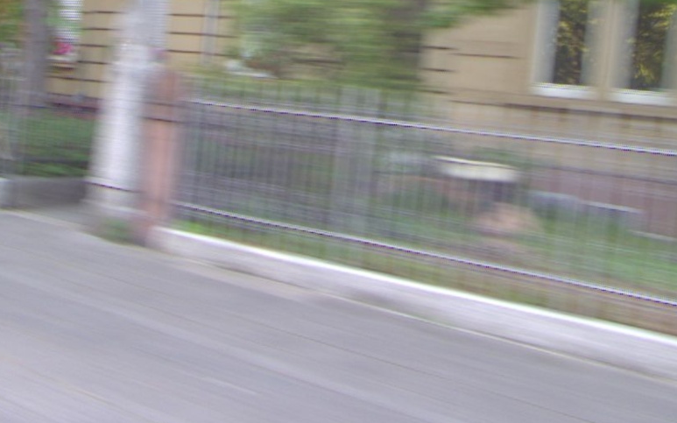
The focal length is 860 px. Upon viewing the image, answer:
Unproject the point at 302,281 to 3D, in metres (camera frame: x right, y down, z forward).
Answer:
(-0.26, 0.48, 6.25)

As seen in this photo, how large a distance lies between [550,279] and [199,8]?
33.9 feet

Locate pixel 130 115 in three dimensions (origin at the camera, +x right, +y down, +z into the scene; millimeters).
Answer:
(-1740, -777, 7117)

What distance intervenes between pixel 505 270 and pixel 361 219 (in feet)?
6.10

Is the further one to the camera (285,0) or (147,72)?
(147,72)

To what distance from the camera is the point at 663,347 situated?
4963mm

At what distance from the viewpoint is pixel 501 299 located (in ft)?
18.7

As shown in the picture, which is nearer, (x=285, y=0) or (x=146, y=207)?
(x=285, y=0)

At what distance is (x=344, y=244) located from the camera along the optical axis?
20.1 ft

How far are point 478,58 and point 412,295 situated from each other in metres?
6.59

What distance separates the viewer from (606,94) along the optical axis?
10826 millimetres

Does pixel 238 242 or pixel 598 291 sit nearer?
pixel 598 291

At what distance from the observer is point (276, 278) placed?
6386 millimetres

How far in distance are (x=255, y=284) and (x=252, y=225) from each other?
0.75 meters

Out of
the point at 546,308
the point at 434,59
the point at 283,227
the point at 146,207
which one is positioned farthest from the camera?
the point at 434,59

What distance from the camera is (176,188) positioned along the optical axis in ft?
23.3

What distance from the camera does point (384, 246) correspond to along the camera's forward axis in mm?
6878

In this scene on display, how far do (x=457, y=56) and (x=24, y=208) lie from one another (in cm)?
619

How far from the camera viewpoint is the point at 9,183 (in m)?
8.27

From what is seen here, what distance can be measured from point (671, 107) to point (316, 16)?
5.62m

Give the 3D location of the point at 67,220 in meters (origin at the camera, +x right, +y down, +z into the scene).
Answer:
(-2.56, 0.08, 8.08)

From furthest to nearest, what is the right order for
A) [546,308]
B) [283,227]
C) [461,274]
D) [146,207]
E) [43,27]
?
[43,27] > [146,207] > [283,227] > [461,274] > [546,308]

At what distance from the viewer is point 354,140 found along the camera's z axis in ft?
22.2
